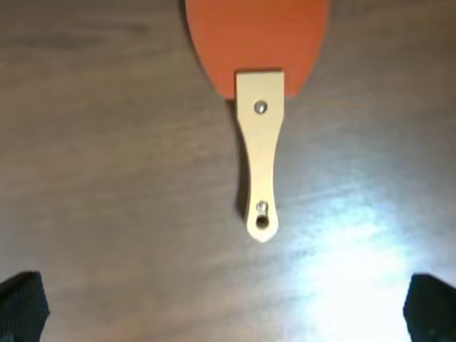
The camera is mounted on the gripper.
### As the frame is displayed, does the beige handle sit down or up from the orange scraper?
down

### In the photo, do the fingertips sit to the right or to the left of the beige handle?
left

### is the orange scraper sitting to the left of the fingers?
no

